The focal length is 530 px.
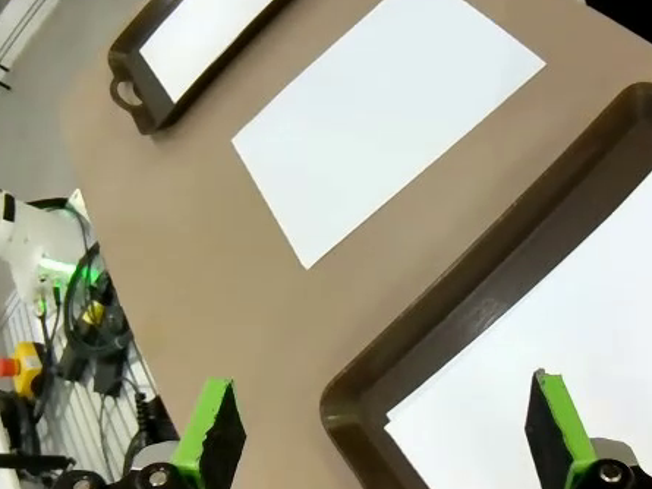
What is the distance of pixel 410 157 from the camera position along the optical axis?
47.7 centimetres

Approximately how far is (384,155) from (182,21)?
471 mm

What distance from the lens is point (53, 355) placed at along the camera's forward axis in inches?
34.91

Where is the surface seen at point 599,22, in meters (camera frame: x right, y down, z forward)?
(0.251, -0.207, 0.415)

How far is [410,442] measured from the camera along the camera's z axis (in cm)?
39.4

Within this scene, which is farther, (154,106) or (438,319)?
(154,106)

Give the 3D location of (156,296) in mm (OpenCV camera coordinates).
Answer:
(-202, 62, 605)

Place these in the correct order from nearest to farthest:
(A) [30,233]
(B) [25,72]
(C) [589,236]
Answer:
1. (C) [589,236]
2. (A) [30,233]
3. (B) [25,72]

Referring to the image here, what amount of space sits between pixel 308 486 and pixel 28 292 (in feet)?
2.402

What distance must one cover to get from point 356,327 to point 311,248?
9.4cm

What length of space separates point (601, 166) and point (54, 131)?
3270 millimetres

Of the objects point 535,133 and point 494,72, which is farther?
point 494,72

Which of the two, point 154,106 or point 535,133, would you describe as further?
point 154,106

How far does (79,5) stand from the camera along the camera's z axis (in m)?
3.514

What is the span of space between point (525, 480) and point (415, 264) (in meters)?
0.200

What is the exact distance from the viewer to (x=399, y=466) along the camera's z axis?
1.289ft

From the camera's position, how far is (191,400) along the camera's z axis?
1.752 feet

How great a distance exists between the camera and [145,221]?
2.155 feet

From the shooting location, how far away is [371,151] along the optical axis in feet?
1.650

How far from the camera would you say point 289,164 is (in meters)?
0.553

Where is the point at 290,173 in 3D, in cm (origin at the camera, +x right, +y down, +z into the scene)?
(-3.7, -7.4, 54.8)

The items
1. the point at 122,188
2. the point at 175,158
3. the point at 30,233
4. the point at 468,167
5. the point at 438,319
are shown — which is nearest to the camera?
the point at 438,319

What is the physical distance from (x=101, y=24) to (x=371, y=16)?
322.4cm
